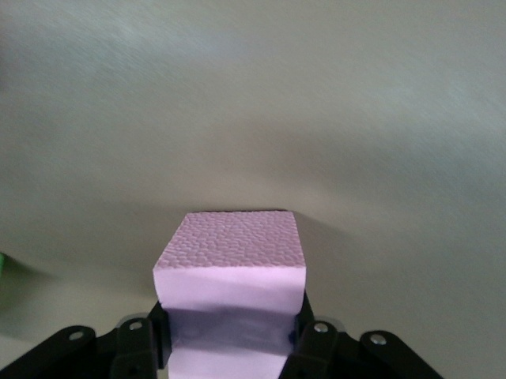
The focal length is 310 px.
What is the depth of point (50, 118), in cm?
16.4
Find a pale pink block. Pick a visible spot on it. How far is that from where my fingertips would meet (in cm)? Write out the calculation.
Where the fingertips would meet: at (236, 308), depth ≈ 16.4 cm
Pale pink block: at (229, 272), depth ≈ 11.7 cm
Forward = object depth − fingertip depth = 11.7 − 16.4 = -4.7 cm
Right of the fingertips ≈ 0.0 cm
Down from the fingertips ≈ -3.2 cm
Straight-line distance = √(forward² + right² + down²) = √((-4.7)² + 0.0² + (-3.2)²) = 5.7 cm
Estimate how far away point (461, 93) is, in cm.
15.5
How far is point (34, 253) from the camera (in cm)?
19.0
